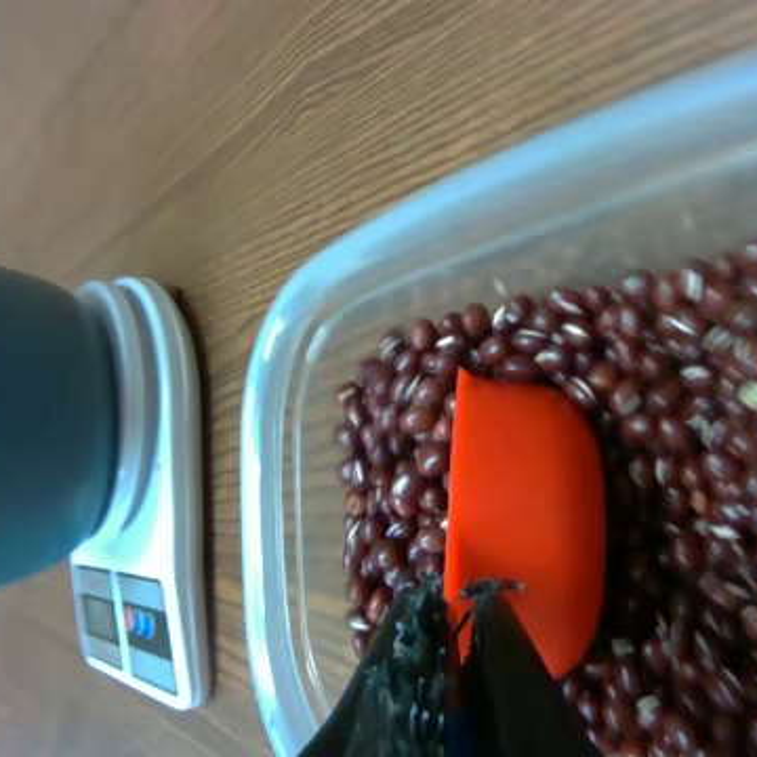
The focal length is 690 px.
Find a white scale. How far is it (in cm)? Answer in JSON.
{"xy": [137, 585], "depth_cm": 34.2}
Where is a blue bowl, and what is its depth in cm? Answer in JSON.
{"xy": [11, 421], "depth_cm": 27.4}
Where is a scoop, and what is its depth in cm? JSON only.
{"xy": [526, 480], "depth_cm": 12.1}
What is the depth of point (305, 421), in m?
0.157
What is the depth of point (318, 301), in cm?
14.2
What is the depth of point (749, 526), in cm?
11.8
